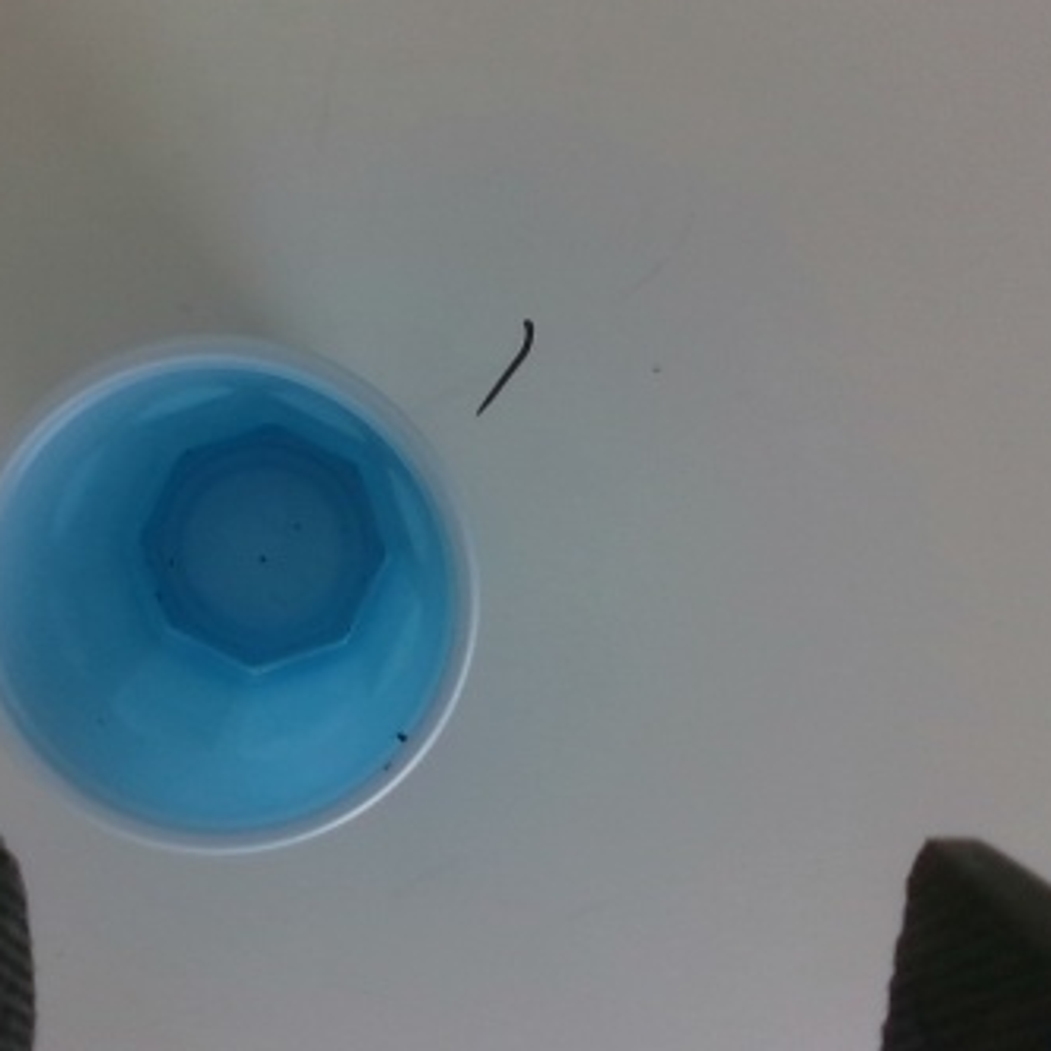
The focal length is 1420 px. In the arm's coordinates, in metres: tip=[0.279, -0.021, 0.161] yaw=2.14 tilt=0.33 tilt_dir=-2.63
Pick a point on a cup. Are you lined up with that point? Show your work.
Cup: pixel (219, 591)
Going straight down, the gripper lands at: (402, 713)
Gap right in the picture ≈ -0.035 m
Gap up in the picture ≈ 0.023 m
Picture right, in the arm's axes = (cos(yaw), sin(yaw)) = (cos(2.14), sin(2.14)) = (-0.539, 0.842)
Picture up, in the arm's axes = (-sin(yaw), cos(yaw)) = (-0.842, -0.539)
Move = gap right × picture right + gap up × picture up = -0.035 × (-0.539, 0.842) + 0.023 × (-0.842, -0.539) = (-0.001, -0.042) m
Target = tip + move = (0.279, -0.021) + (-0.001, -0.042) = (0.278, -0.063) m
Length of the move = √((-0.001)² + (-0.042)²) = 0.042 m
Lined up (within 0.02 m)? 0.042 ≥ 0.02, so no
